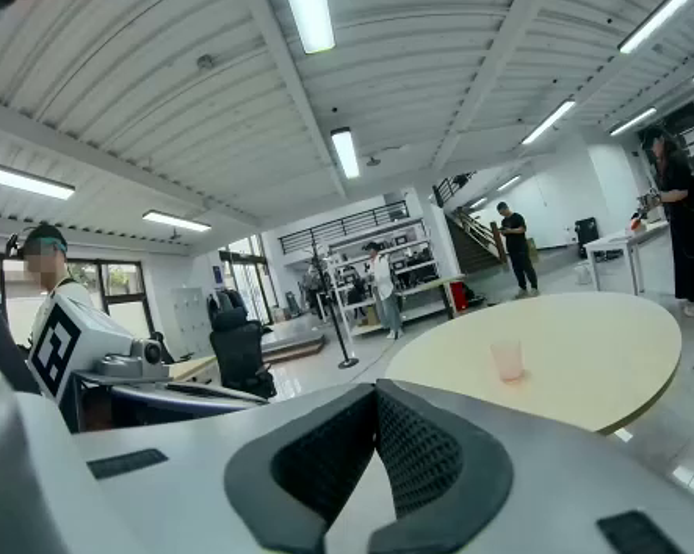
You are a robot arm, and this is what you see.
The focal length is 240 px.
Point (237, 218) — depth?
A: 1.9 m
B: 0.9 m
C: 4.1 m

C

Point (273, 146) — depth?
A: 4.0 m
B: 1.7 m
C: 2.6 m

C

Point (249, 80) — depth?
A: 4.3 m
B: 2.6 m
C: 1.6 m

C

Point (558, 413) — depth?
A: 0.3 m
B: 0.7 m

A

